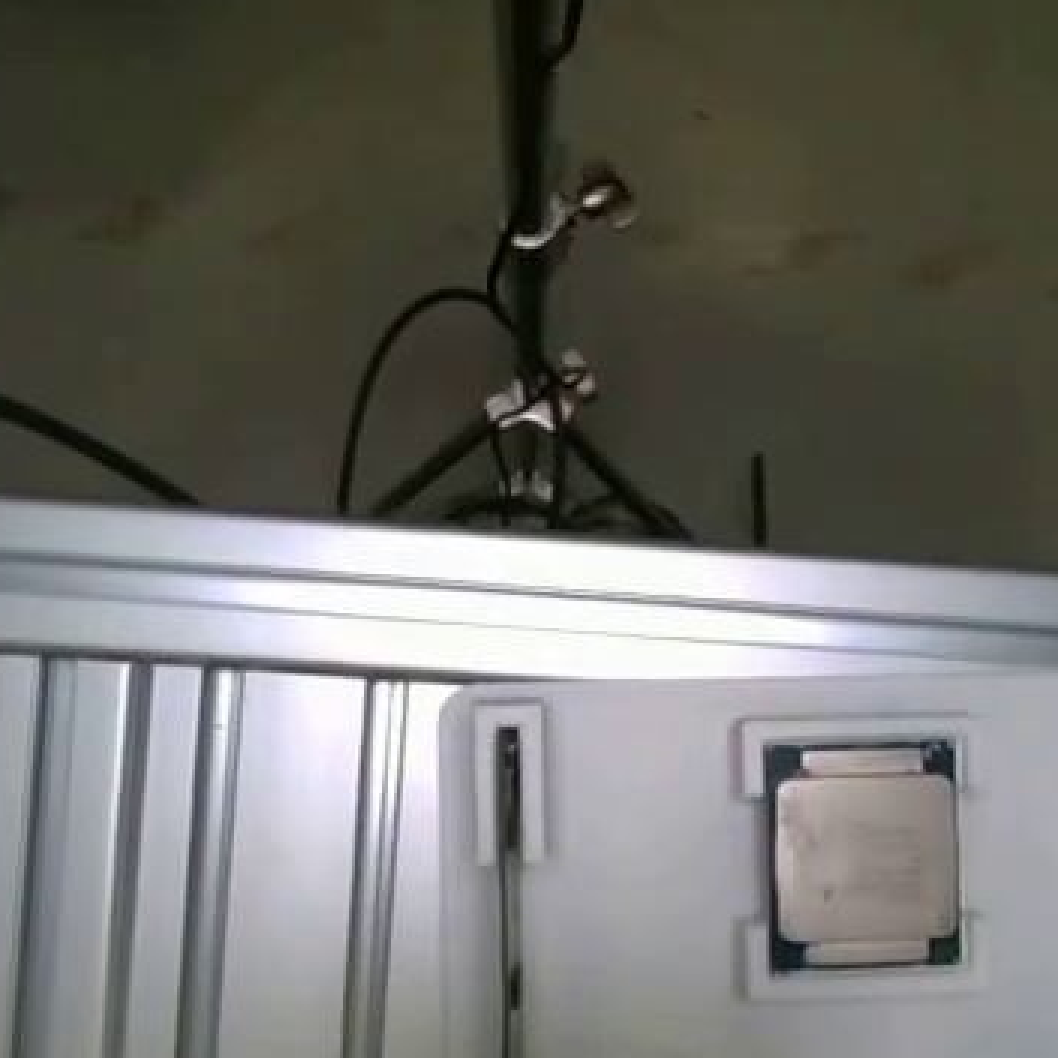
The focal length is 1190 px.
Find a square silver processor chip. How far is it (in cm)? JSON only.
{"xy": [867, 843], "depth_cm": 27.2}
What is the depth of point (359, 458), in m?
1.140
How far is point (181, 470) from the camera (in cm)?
112.8
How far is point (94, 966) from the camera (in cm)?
28.5
